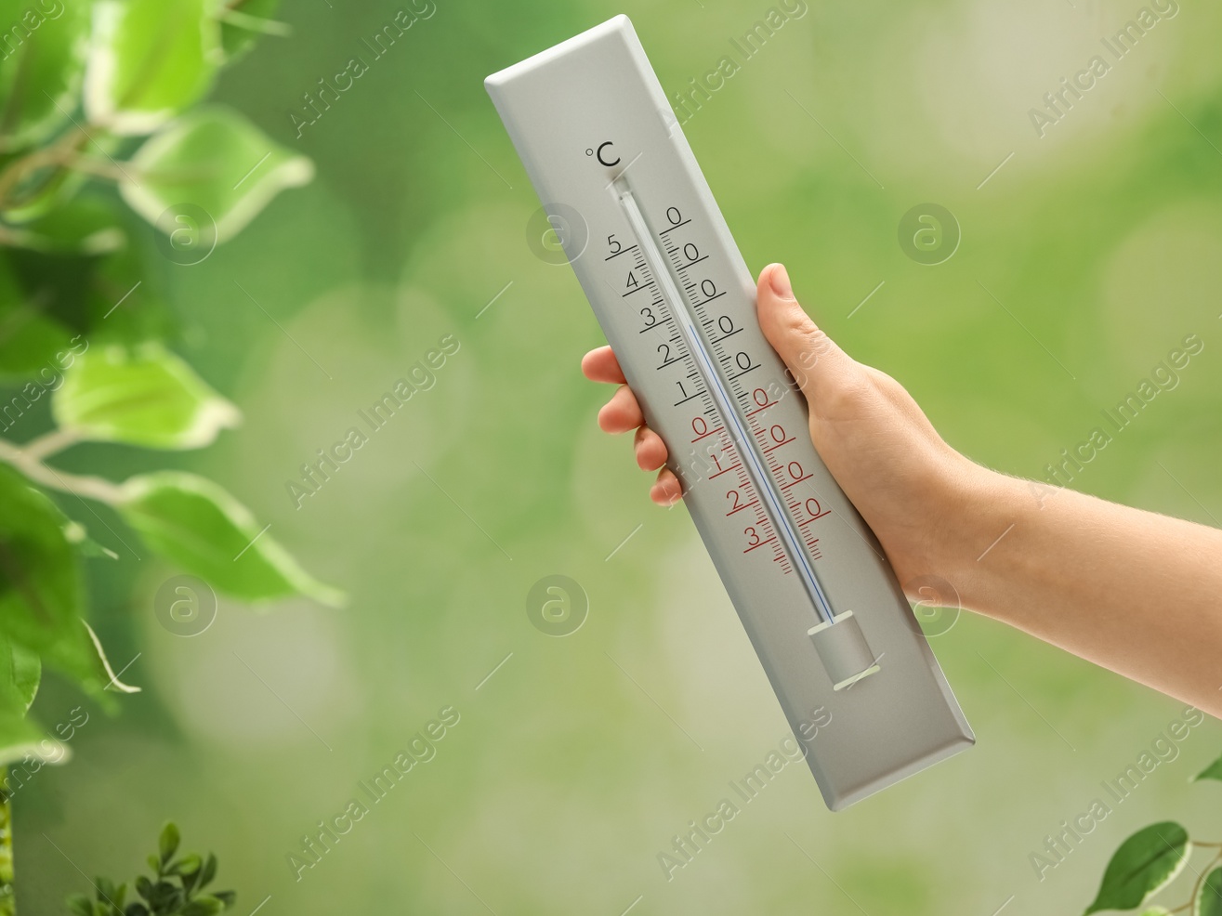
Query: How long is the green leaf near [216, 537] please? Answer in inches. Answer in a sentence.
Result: End to end, the green leaf near [216, 537] spans about 2.8in.
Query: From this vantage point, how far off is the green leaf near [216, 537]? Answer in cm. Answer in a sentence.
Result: The camera is separated from the green leaf near [216, 537] by 32.6cm.
